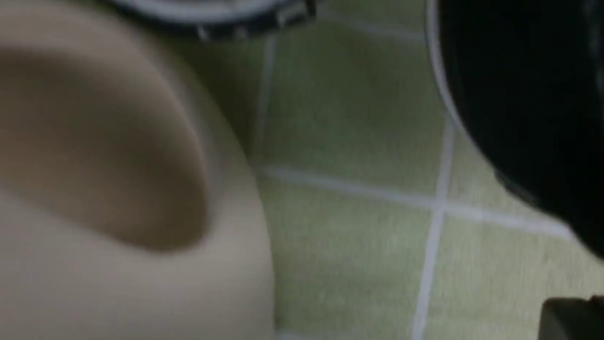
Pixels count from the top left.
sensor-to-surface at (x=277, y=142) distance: 18.5 centimetres.
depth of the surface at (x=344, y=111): 18.5 centimetres.
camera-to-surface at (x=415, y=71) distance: 18.4 centimetres.
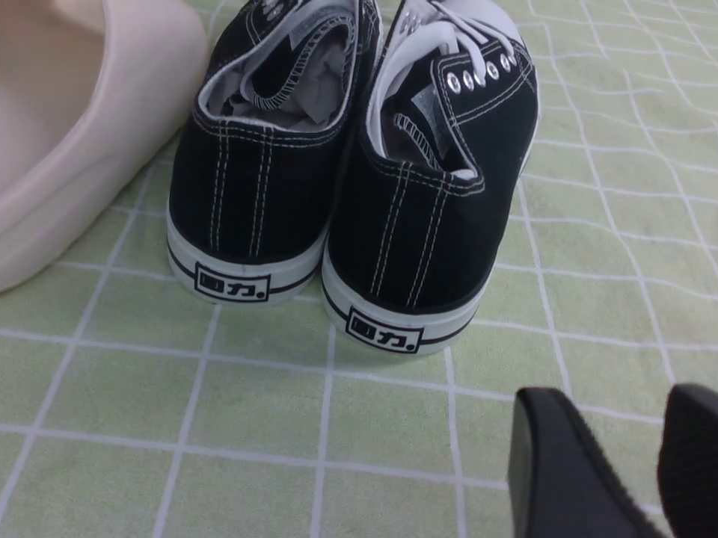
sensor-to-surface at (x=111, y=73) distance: 29.7 centimetres.
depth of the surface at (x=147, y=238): 30.7 centimetres.
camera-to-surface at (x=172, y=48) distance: 35.0 centimetres.
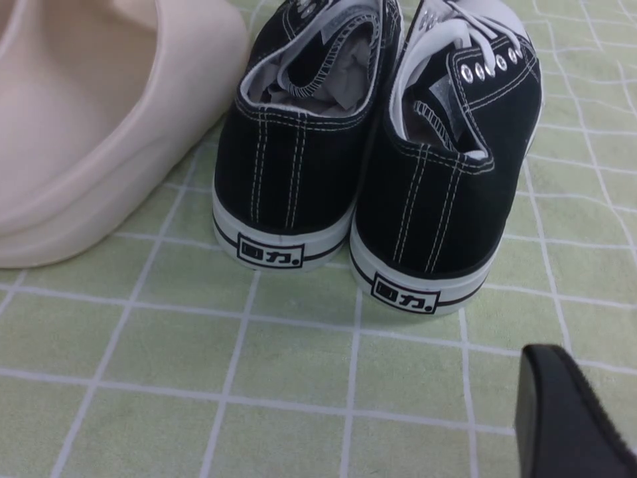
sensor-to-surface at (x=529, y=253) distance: 31.8 centimetres.
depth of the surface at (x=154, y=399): 23.7 centimetres.
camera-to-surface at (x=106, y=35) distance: 38.9 centimetres.
